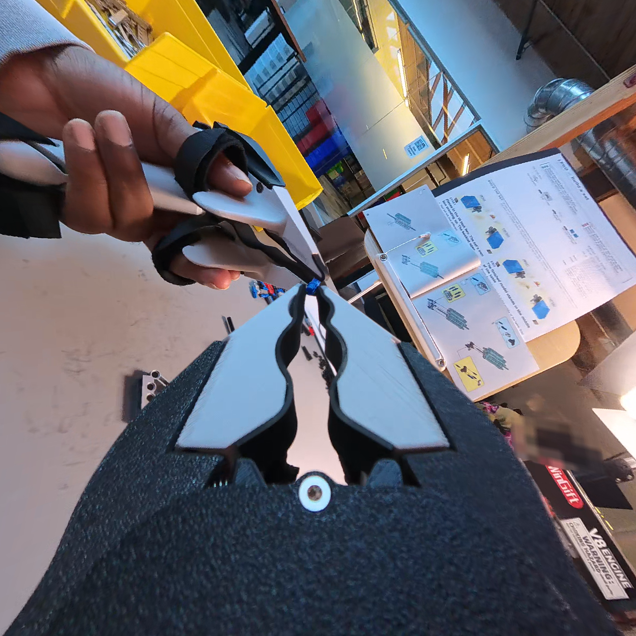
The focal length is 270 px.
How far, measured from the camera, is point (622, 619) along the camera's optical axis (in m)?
0.42

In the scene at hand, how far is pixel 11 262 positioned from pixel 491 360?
536 mm

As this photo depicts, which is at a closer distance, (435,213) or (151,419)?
(151,419)

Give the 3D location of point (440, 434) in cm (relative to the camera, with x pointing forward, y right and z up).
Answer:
(6.7, 3.0, -2.8)

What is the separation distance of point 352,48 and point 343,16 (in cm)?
56.7

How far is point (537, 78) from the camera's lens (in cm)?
324.6

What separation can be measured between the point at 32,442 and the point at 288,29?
365.9 centimetres

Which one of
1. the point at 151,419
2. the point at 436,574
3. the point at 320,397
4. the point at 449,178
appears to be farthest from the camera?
the point at 449,178

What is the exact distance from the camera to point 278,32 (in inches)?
103.98

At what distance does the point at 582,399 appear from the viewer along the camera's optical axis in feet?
11.51

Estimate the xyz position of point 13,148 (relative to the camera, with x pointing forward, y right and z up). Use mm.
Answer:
(120, -136, 75)

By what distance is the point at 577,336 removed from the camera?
43.5cm

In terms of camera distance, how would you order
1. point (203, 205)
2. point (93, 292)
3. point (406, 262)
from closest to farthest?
point (203, 205) → point (93, 292) → point (406, 262)

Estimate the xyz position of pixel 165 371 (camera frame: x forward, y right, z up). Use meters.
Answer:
(0.216, -0.121, -0.043)

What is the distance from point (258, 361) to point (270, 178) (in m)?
0.13

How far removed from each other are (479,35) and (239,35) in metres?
3.33

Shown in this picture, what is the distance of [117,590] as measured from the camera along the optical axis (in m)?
0.04

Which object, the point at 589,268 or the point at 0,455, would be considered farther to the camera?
the point at 589,268

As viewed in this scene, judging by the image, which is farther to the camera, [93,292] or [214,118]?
[214,118]

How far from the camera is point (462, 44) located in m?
3.54

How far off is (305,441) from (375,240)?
34.6cm

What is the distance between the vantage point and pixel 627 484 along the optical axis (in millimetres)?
1655

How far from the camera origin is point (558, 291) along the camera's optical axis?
44.9 cm
